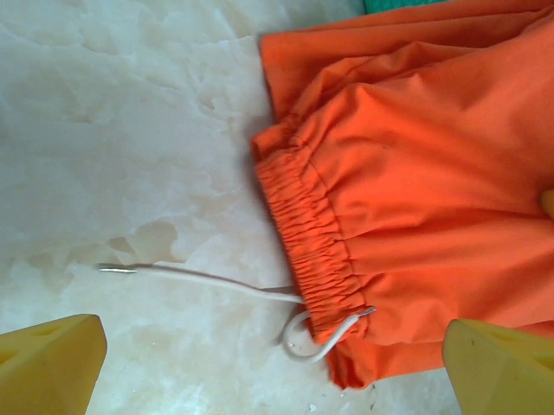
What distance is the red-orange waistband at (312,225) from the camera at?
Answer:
9.5 inches.
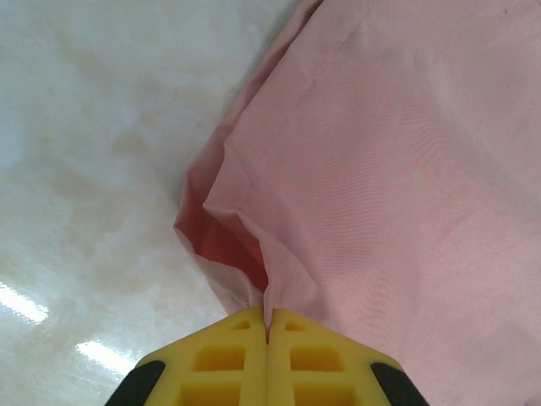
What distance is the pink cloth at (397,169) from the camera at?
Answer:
6.8 inches.
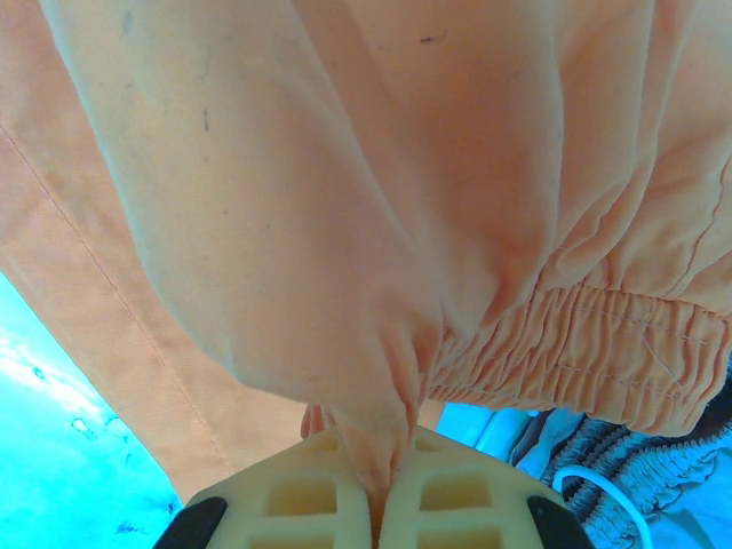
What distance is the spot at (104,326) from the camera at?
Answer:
5.7 inches.
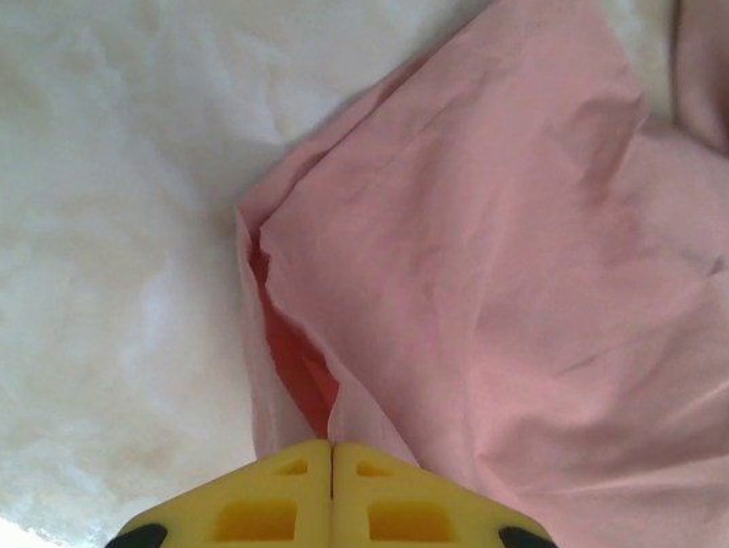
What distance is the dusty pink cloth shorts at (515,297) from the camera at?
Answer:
9.0 inches.
